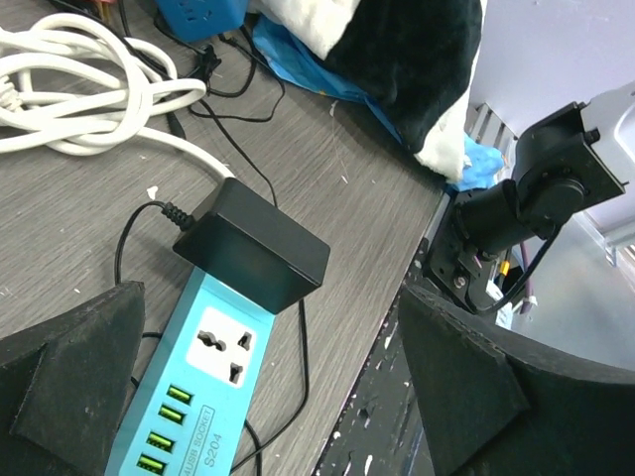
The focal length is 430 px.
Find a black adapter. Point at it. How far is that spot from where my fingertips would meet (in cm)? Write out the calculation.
Where the fingertips would meet: at (270, 292), depth: about 14.9 cm
Black adapter: at (247, 243), depth: about 21.0 cm
Forward = object depth - fingertip depth = 21.0 - 14.9 = 6.1 cm
Right of the fingertips: about -1.2 cm
Down from the fingertips: about -1.7 cm
Distance = sqrt(forward^2 + right^2 + down^2) = sqrt(6.1^2 + (-1.2)^2 + (-1.7)^2) = 6.4 cm
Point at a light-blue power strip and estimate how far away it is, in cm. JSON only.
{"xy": [180, 431], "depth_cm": 19.2}
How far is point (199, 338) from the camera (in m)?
0.223
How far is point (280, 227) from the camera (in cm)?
22.2
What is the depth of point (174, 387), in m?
0.200
